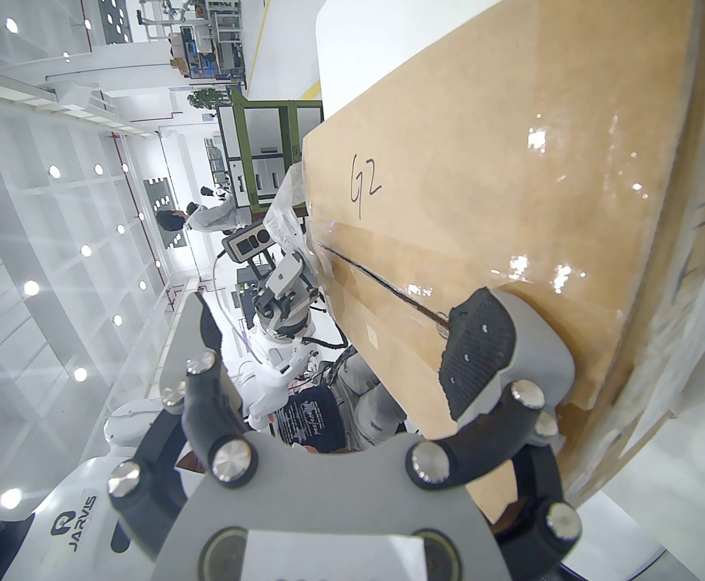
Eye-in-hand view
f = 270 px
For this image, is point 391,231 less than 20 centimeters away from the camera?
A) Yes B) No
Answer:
A
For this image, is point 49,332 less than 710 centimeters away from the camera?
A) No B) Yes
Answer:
B
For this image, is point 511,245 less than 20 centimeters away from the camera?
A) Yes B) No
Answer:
A
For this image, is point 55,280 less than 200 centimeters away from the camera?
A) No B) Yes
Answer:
A
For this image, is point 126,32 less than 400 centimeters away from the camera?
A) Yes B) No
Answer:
B
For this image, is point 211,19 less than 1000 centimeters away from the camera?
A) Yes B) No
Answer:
A
